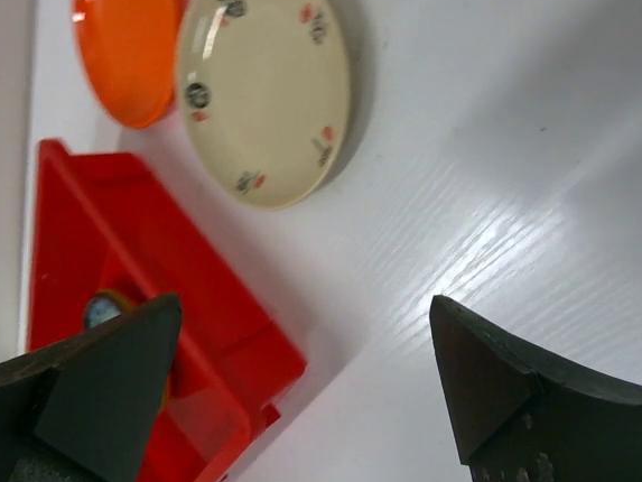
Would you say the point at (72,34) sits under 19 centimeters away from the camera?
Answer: No.
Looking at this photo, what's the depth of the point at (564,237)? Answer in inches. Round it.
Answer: Depth: 8 inches.
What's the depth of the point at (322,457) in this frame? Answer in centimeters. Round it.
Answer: Roughly 35 centimeters from the viewpoint.
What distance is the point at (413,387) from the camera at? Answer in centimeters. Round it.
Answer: The depth is 28 centimeters.
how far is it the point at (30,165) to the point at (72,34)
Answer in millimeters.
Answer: Approximately 233 millimeters.
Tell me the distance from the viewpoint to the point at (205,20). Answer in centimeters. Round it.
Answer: Depth: 30 centimeters.
